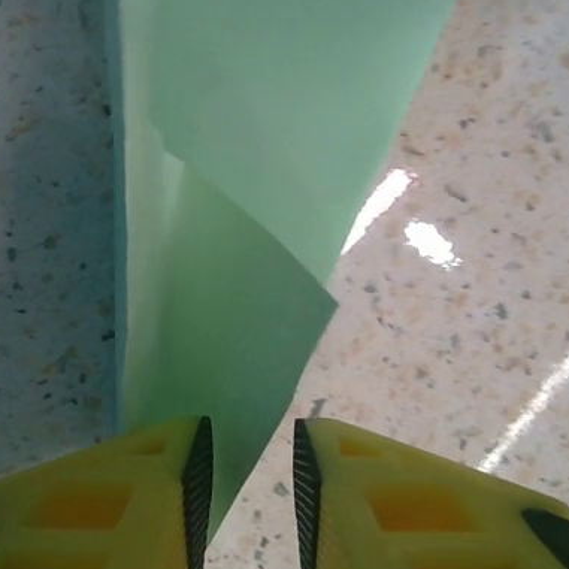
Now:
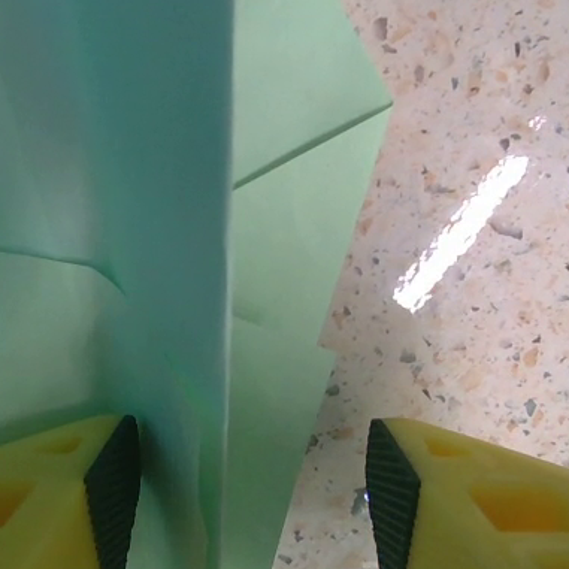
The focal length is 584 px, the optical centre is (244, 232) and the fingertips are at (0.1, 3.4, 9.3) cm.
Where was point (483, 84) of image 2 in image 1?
[453, 73]
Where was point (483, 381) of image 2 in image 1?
[423, 315]
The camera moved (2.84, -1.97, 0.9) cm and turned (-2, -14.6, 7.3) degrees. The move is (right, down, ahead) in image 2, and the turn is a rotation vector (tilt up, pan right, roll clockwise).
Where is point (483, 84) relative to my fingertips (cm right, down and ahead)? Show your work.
Same point in image 1: (453, 73)
Lens distortion: small
Corrected for the turn = (453, 73) rotated by (2, 14.6, -7.3) degrees = (617, -12)
Parallax in x = 617 - 483 = 134 px
Pixels from centre = 617 - 244 = 373 px
Depth = (focal length * move right - pixels from centre * move ahead) / parallax = (584 * 2.84 - 373 * 0.9) / 134 = (1658.56 - 335.7) / 134 = 1322.86 / 134 = 9.9 cm
Right of the camera = (x - centre x) * depth / focal length = (483 - 244) * 9.9 / 584 = 4.1 cm
Down from the camera = (y - centre y) * depth / focal length = (84 - 232) * 9.9 / 584 = -2.5 cm
From the fingertips = (right, down, depth) - fingertips = (4.1, -2.5, 9.9) - (0.1, 3.4, 9.3) = (4.0, -5.9, 0.6) cm
Between the fingers? no
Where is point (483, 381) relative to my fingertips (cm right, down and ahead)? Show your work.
Same point in image 1: (423, 315)
Lens distortion: small
Corrected for the turn = (423, 315) rotated by (2, 14.6, -7.3) degrees = (612, 267)
Parallax in x = 612 - 483 = 129 px
Pixels from centre = 612 - 244 = 368 px
Depth = (focal length * move right - pixels from centre * move ahead) / parallax = (584 * 2.84 - 368 * 0.9) / 129 = (1658.56 - 331.2) / 129 = 1327.36 / 129 = 10.3 cm
Right of the camera = (x - centre x) * depth / focal length = (483 - 244) * 10.3 / 584 = 4.2 cm
Down from the camera = (y - centre y) * depth / focal length = (381 - 232) * 10.3 / 584 = 2.6 cm
From the fingertips = (right, down, depth) - fingertips = (4.2, 2.6, 10.3) - (0.1, 3.4, 9.3) = (4.1, -0.8, 1.0) cm
Between the fingers? maybe
